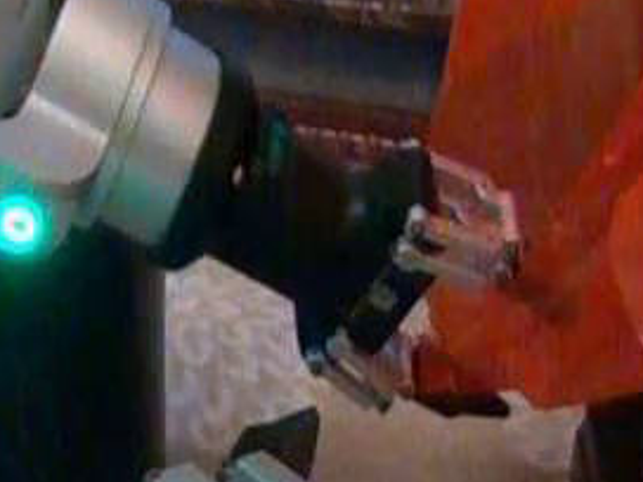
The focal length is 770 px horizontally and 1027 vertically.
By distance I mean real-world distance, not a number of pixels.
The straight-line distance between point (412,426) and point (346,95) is thirty-eight centimetres.
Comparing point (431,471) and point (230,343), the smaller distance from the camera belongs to point (431,471).
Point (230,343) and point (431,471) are twenty-seven centimetres apart.
